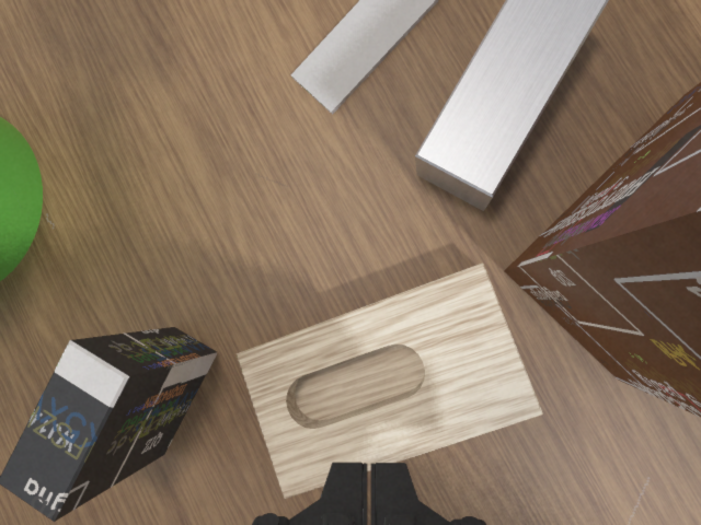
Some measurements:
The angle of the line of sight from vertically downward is 9°.
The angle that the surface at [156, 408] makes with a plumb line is 0°.
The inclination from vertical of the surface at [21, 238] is 5°.
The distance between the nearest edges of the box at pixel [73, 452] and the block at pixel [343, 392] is 1.6 cm.
